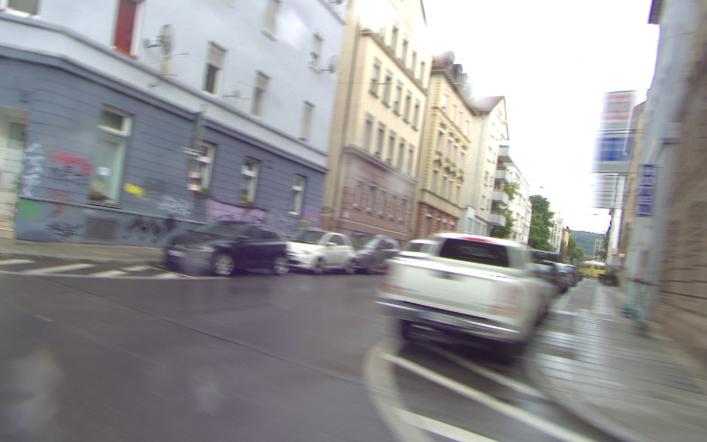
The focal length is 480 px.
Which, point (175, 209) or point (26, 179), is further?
point (175, 209)

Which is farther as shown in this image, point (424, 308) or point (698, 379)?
point (698, 379)

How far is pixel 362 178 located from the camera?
93.9 ft

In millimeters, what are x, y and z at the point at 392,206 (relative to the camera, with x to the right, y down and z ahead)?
(2660, -983, 33969)

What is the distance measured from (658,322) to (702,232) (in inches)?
222

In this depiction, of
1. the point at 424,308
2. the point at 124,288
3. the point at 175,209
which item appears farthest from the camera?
the point at 175,209

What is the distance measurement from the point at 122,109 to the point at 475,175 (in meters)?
47.4

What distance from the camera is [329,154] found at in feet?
81.5

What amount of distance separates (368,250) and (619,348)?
11.4m

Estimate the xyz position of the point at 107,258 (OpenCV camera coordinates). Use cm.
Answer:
(-604, 88, 1136)

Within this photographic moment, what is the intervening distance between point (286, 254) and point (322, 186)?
1010 cm

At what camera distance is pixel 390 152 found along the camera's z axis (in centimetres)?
3242

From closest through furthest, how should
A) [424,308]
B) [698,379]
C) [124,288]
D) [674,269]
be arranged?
1. [424,308]
2. [698,379]
3. [124,288]
4. [674,269]

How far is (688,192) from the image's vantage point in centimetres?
1261

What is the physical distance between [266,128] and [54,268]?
11572 mm

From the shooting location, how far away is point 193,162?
46.7 feet

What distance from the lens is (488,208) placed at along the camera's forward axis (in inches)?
2398

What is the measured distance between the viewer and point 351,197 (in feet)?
90.6

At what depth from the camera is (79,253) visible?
11.5 meters

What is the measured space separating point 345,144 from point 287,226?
7534 millimetres

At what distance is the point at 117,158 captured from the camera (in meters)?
14.3

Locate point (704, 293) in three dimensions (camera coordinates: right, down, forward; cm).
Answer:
(644, 130, 944)

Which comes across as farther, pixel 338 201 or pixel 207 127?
pixel 338 201
